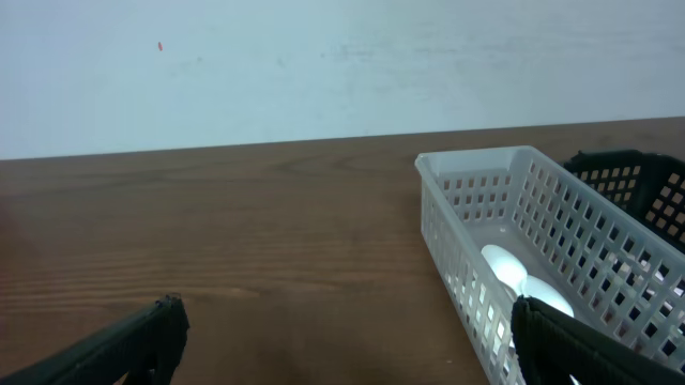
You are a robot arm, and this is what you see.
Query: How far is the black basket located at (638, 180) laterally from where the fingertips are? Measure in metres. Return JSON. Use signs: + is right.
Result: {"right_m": 0.300}
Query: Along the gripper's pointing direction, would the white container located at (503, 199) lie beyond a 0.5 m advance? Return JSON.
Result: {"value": false}
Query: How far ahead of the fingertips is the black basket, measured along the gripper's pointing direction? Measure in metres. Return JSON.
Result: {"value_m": 0.252}
